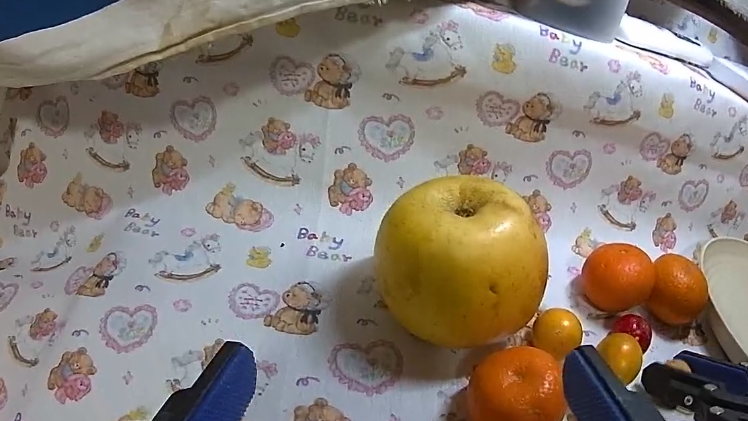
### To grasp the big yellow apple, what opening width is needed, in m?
0.080 m

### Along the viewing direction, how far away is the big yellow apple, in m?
About 0.168 m from the camera.

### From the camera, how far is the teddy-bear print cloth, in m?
Somewhere near 0.239 m.

